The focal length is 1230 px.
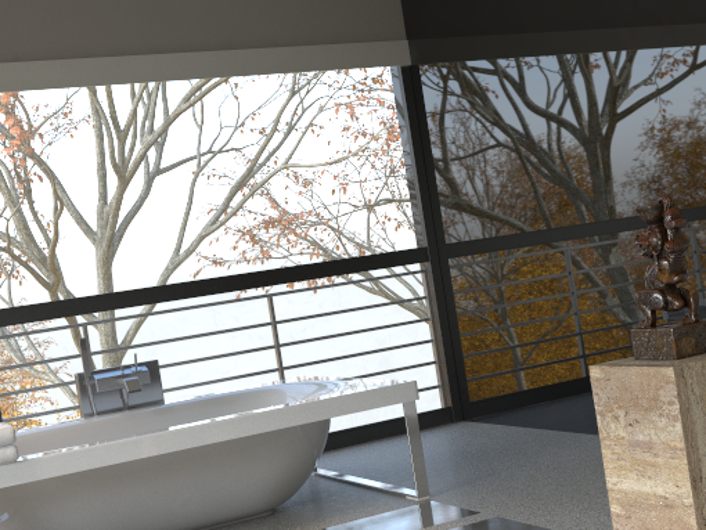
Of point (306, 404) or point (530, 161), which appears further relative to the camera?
point (530, 161)

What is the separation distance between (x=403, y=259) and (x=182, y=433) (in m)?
2.80

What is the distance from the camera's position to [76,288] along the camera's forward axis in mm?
8203

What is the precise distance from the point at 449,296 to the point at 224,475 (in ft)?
8.46

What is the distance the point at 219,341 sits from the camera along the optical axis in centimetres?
851

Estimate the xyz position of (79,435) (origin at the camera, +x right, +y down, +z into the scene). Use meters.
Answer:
(-1.25, 0.79, 5.79)

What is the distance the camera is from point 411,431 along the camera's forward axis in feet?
17.1

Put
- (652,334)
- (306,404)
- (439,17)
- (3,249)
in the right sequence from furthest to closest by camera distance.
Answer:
(3,249) > (439,17) > (306,404) > (652,334)

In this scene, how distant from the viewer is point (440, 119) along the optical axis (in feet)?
23.5

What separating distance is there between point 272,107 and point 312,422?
427 cm

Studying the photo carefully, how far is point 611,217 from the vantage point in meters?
5.75

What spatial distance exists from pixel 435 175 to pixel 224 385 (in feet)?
7.40

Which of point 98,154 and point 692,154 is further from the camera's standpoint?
point 98,154

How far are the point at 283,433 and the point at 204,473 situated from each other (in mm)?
363

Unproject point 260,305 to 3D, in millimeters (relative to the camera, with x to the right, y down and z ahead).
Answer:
(-641, 282, 8706)

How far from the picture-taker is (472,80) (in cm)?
676

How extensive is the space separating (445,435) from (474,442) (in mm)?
446

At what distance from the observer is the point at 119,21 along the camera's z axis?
22.1 feet

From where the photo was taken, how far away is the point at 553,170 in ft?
20.2

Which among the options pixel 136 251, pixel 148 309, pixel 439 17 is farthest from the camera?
pixel 148 309

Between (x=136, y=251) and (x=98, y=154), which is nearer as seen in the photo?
(x=136, y=251)

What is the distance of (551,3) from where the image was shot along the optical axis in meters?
5.96

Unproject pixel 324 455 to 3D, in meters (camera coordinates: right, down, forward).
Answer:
(-0.16, 1.07, 6.93)
